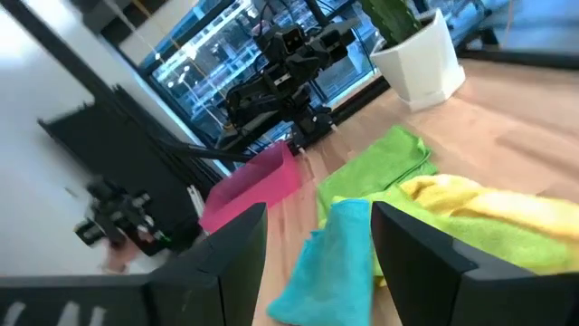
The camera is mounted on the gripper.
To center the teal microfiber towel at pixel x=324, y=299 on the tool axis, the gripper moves 0.9 inches to the right and 8.5 inches down.
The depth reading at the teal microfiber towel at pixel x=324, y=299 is 13.6 inches.
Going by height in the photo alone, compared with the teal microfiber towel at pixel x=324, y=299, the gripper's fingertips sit higher.
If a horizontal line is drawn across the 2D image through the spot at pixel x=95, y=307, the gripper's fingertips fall above it.
